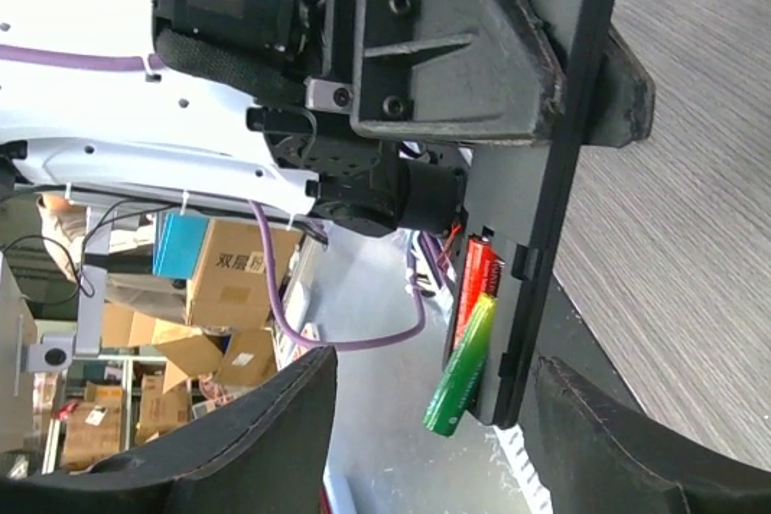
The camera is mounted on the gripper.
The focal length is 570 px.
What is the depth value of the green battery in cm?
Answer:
15.5cm.
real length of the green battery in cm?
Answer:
4.0cm.
